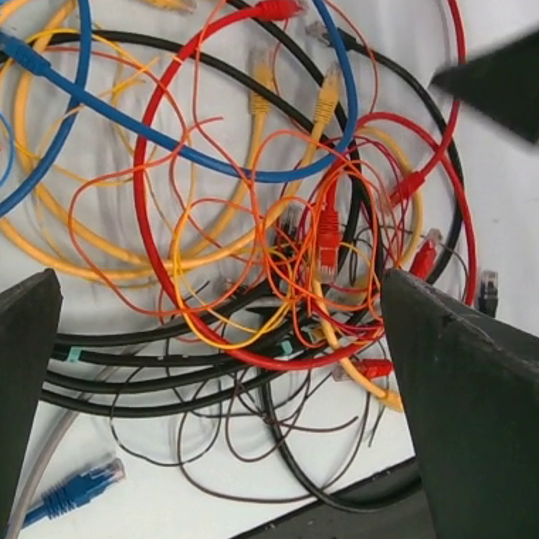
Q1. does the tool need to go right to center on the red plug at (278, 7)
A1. yes

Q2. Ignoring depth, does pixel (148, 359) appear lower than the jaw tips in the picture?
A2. yes

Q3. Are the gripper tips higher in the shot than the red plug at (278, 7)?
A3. no

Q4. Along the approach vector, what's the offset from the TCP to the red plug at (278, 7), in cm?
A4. 24.4 cm

